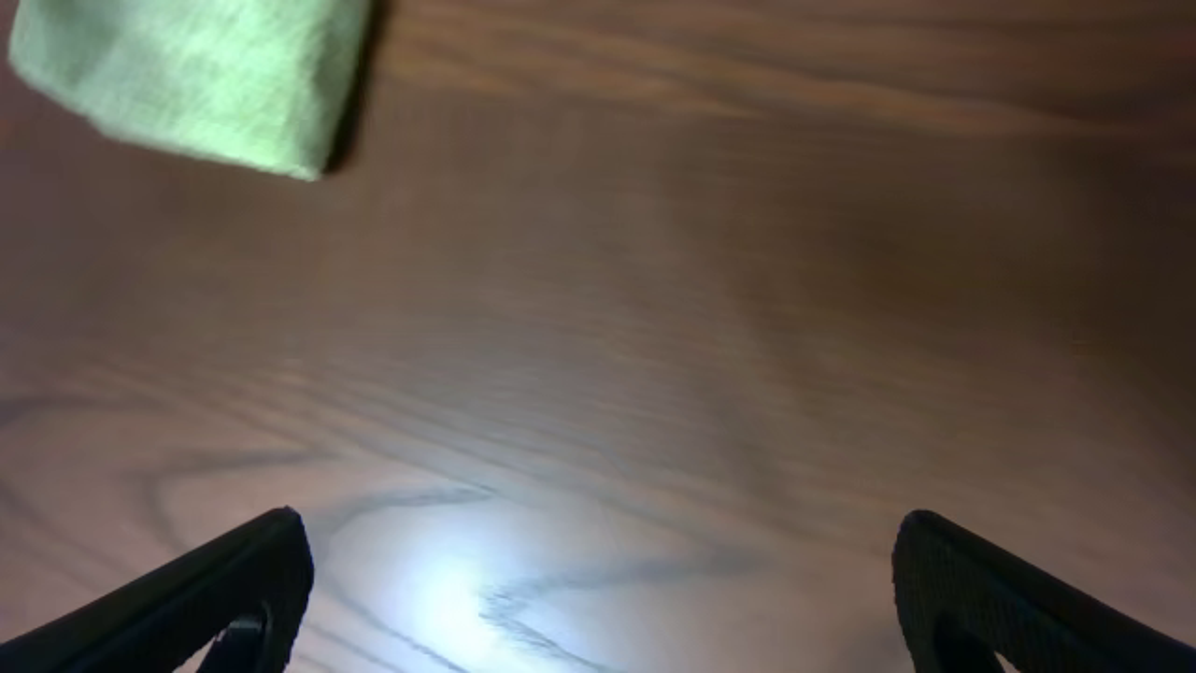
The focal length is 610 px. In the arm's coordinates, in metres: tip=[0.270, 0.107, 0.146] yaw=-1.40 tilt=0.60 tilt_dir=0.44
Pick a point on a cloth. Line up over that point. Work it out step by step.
Cloth: at (206, 77)
Going straight down, the gripper lands at: (664, 474)
Error right in the image ≈ -0.197 m
Error up in the image ≈ 0.171 m
Image right, in the arm's axes = (cos(yaw), sin(yaw)) = (cos(-1.40), sin(-1.40)) = (0.170, -0.985)
Image up, in the arm's axes = (-sin(yaw), cos(yaw)) = (0.985, 0.170)
Move = error right · image right + error up · image up = -0.197 · (0.170, -0.985) + 0.171 · (0.985, 0.170) = (0.135, 0.223) m
Goal = tip + move = (0.270, 0.107) + (0.135, 0.223) = (0.405, 0.330) m
Distance to move = √(0.135² + 0.223²) = 0.261 m
Lined up already (within 0.02 m)? 0.261 ≥ 0.02, so no
